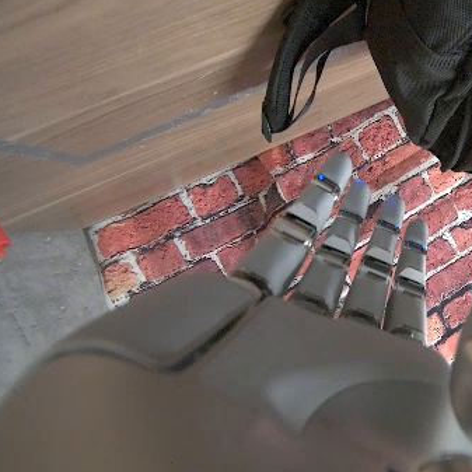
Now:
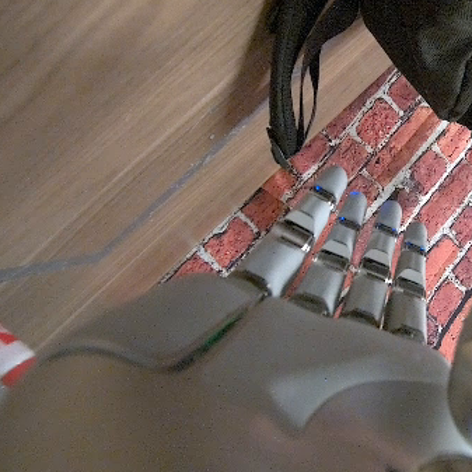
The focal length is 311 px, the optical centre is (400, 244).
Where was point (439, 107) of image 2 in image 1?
[412, 132]
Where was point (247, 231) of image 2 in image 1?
[232, 191]
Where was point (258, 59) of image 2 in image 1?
[270, 42]
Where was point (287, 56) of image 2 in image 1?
[292, 49]
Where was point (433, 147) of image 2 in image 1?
[423, 174]
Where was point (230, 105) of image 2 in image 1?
[237, 72]
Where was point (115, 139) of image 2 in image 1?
[124, 63]
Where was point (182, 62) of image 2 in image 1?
[200, 22]
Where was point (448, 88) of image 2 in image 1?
[420, 118]
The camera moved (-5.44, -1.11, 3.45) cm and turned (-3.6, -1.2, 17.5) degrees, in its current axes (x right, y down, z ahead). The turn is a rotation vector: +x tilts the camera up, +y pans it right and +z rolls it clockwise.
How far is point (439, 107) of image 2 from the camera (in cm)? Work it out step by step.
In image 1: (412, 132)
Lens distortion: small, but non-square pixels can throw off triangulation
Depth by eye ≈ 27.5 cm
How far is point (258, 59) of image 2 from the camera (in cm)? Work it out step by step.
In image 1: (270, 42)
Lens distortion: small, but non-square pixels can throw off triangulation
Depth by eye ≈ 28.2 cm
